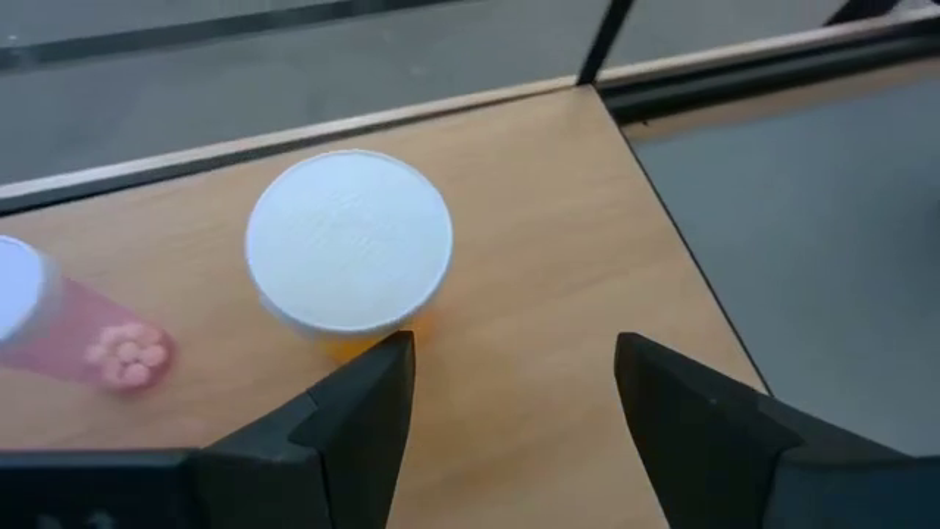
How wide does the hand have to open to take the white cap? 4.7 cm
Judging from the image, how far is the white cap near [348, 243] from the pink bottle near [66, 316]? 7.0 cm
